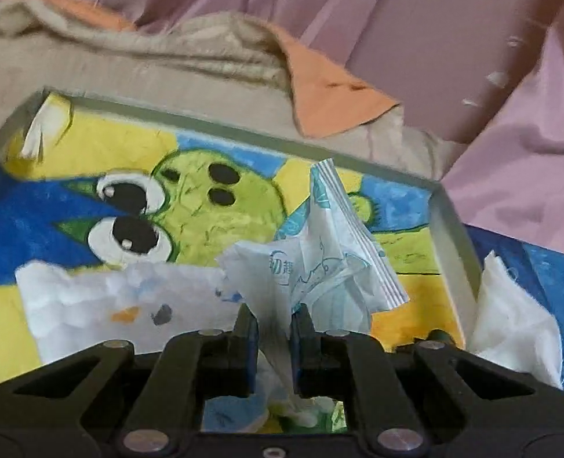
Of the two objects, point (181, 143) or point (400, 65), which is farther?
point (400, 65)

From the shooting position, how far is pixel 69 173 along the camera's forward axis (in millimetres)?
288

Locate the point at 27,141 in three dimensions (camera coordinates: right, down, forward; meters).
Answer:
(-0.190, -0.064, 0.279)

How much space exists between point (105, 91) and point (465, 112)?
45.3cm

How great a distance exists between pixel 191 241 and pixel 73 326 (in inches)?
4.84

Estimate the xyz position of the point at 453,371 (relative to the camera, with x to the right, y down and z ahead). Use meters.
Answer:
(0.035, 0.029, 0.080)

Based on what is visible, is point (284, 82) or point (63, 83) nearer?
point (63, 83)

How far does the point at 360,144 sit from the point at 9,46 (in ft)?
1.252

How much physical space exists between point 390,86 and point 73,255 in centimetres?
42.6

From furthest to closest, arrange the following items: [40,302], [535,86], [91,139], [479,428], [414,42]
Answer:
1. [414,42]
2. [535,86]
3. [91,139]
4. [40,302]
5. [479,428]

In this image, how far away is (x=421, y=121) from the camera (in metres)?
0.551

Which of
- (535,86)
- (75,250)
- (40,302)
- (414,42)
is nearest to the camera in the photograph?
(40,302)

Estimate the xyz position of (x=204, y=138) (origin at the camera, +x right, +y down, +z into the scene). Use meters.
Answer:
(-0.063, -0.073, 0.344)

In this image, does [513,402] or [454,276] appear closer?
[513,402]

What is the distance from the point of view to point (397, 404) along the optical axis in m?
0.070

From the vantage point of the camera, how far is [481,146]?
0.403 meters

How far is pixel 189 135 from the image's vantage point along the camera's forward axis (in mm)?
341

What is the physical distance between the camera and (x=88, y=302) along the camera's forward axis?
0.592 ft

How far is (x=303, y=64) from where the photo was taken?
0.412 m

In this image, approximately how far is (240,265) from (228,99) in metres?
0.289

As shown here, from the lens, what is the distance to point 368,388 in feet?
0.247

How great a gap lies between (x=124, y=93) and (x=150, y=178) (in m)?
0.111

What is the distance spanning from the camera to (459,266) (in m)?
0.322
